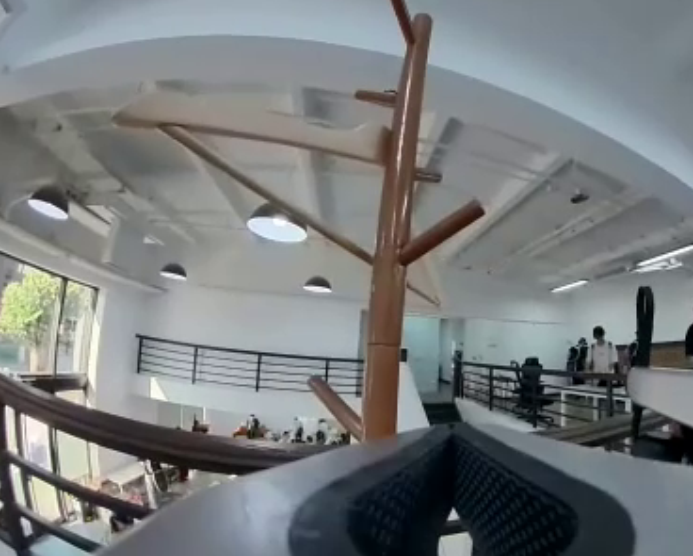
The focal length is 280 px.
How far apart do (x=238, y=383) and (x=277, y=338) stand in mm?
1456

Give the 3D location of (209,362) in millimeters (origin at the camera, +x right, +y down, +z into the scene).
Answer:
(-3398, 1994, 6980)

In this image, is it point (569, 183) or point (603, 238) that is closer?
point (569, 183)

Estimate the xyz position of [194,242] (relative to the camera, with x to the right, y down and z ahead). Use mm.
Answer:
(-3731, -858, 7087)

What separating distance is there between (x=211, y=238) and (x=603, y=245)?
28.804 feet

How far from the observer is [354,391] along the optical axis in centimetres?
661.6

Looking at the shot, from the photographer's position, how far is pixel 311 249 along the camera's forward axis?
6.82m

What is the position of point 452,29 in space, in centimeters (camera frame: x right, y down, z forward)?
(42.1, -124.5, 108.4)

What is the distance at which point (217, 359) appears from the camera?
7.02 metres

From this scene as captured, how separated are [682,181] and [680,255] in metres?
5.20

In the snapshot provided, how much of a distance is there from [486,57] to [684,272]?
708.1 cm

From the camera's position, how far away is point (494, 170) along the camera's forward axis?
137.73 inches

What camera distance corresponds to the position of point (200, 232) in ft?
21.86

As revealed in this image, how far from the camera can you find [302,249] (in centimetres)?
681.9

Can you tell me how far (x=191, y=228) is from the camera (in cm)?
649.1

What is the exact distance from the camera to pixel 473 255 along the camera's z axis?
19.811 ft

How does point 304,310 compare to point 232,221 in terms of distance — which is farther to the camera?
point 304,310

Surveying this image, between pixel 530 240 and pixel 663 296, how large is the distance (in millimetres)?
3693

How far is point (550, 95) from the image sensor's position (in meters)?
0.99

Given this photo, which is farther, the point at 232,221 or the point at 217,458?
the point at 232,221

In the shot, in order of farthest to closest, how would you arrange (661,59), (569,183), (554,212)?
(554,212)
(569,183)
(661,59)

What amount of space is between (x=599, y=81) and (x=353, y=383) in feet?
22.64

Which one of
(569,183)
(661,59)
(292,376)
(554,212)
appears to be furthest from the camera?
(292,376)
